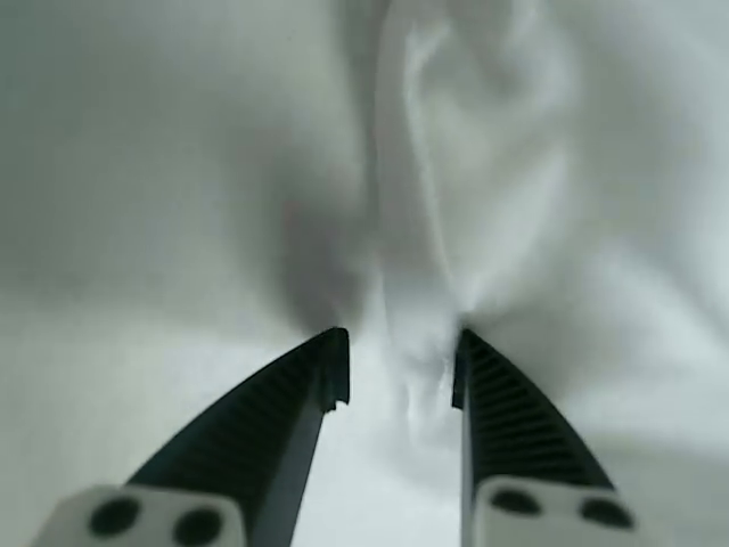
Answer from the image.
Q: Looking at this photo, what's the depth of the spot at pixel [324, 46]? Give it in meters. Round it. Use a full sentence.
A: The distance between the lens and the spot at pixel [324, 46] is 0.10 m.
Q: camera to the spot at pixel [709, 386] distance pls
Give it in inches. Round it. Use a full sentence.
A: The z-distance from the camera to the spot at pixel [709, 386] is 5 in.
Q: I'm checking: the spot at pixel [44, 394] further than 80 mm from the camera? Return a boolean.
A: true
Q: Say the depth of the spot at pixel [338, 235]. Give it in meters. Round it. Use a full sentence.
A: The distance between the lens and the spot at pixel [338, 235] is 0.12 m.
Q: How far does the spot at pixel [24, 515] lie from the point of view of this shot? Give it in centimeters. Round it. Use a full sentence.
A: Along the camera's viewing axis, the spot at pixel [24, 515] is 15 cm out.
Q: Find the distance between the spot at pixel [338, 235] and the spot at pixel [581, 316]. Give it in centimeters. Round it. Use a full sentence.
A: Measured in 3D, the distance from the spot at pixel [338, 235] to the spot at pixel [581, 316] is 6 cm.
